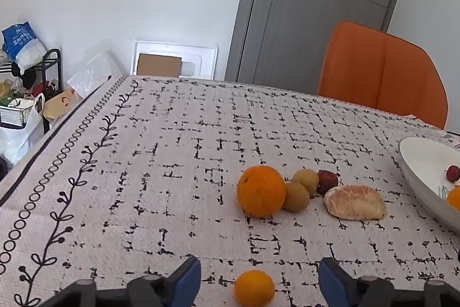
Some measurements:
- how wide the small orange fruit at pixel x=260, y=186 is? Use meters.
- Probably around 0.040m.
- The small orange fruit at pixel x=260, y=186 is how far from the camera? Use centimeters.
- 24.1cm.
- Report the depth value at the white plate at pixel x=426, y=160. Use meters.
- Approximately 0.397m.
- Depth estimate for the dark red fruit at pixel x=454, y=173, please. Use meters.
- It's about 0.384m away.
